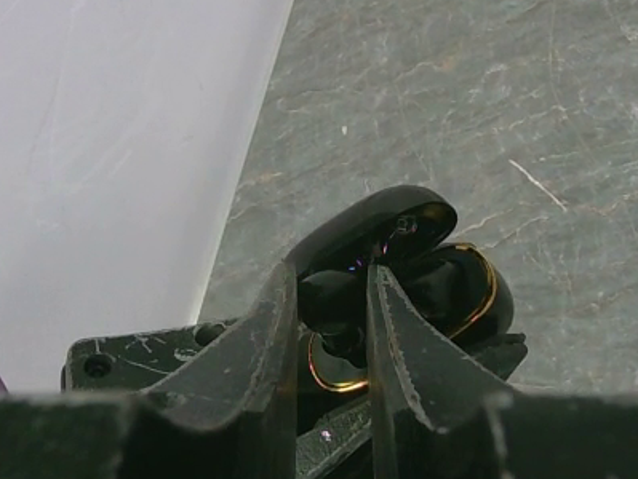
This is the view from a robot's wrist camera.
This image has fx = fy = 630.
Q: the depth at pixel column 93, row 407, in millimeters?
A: 35 millimeters
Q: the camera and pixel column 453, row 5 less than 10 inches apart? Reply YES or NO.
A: NO
